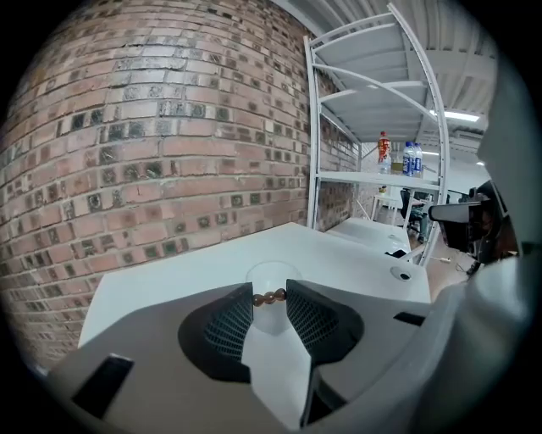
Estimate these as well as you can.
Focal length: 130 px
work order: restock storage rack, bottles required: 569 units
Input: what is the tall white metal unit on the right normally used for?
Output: it's used for storing things on its shelves.
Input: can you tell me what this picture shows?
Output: a gripper with dark textured fingers holds something with small brown beads over a white table, with a brick wall and a white shelf unit holding a few bottles behind.
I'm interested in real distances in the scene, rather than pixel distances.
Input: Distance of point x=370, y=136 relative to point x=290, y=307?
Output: Best guess: 143.3 cm.
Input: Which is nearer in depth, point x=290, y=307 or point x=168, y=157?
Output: Point x=290, y=307 is nearer.
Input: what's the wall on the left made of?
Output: reddish brick
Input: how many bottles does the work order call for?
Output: 569 units
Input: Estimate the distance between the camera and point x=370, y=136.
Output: Roughly 88.7 cm.
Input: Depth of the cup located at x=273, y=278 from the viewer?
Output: Around 17.4 cm.
